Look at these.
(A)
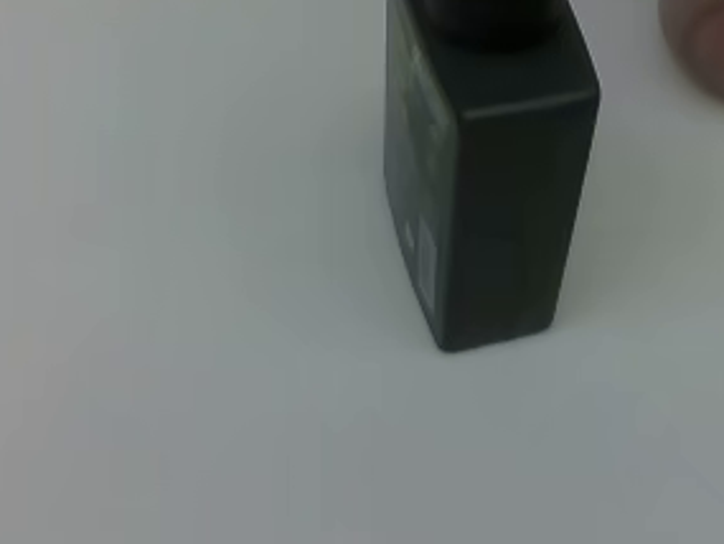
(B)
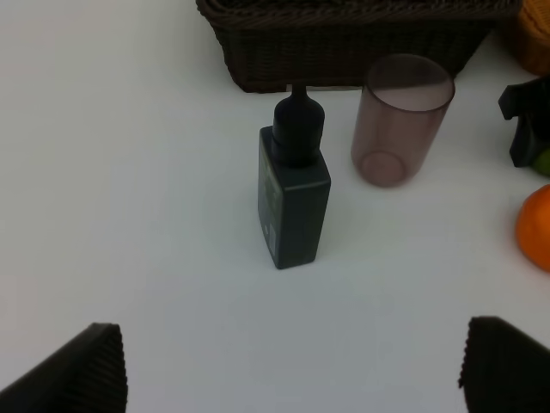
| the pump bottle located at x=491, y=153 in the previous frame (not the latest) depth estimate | 34.0cm. |
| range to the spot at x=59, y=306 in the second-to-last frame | 42.1cm. |
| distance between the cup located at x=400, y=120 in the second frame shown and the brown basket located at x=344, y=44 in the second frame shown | 12.4cm. |
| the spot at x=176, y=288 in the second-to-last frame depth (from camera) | 42.4cm. |
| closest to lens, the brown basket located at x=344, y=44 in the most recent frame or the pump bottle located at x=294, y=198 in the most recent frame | The pump bottle. |
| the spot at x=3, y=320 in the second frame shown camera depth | 37.5cm. |
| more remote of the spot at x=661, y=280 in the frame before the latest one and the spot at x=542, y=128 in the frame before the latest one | The spot at x=661, y=280 in the frame before the latest one. |
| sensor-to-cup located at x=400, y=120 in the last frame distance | 39.0cm. |
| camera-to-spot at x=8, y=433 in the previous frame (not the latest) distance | 40.1cm. |
